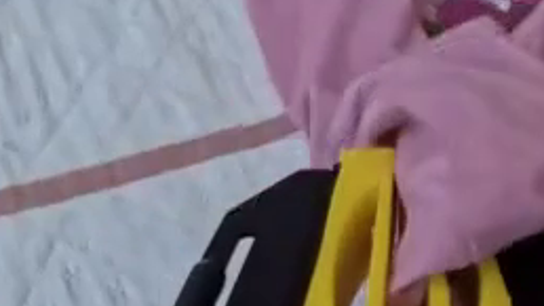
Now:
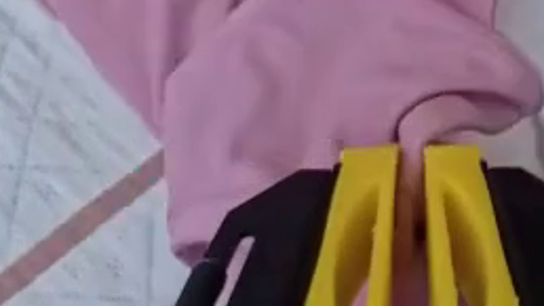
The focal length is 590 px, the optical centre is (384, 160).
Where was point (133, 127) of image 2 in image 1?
[266, 84]
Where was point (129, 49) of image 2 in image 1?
[287, 12]
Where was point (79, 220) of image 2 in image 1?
[187, 146]
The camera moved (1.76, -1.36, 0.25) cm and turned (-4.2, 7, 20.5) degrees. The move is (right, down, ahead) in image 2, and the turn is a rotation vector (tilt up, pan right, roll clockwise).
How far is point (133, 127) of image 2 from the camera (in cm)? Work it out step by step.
Match in image 1: (266, 84)
Lens distortion: too large to triangulate
Depth ≈ 26.7 cm
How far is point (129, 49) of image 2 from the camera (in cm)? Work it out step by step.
Match in image 1: (287, 12)
Lens distortion: too large to triangulate
Depth ≈ 28.7 cm
